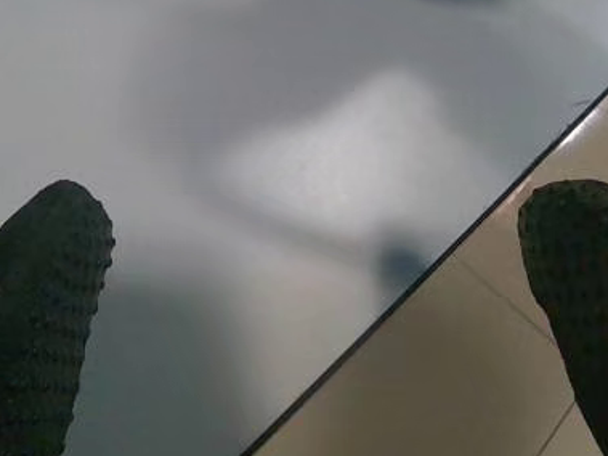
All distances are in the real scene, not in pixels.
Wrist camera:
As the crow flies, the point at 509,44 to the point at 543,241 is 14 cm.
Of the point at 220,199 and the point at 543,241, the shallower in depth is the point at 543,241.
The distance from the camera to the point at 141,7 is 18 cm.
From the viewpoint of this photo, the point at 270,376 is 14 cm away.
Looking through the camera, the point at 509,44 is about 21 cm away.
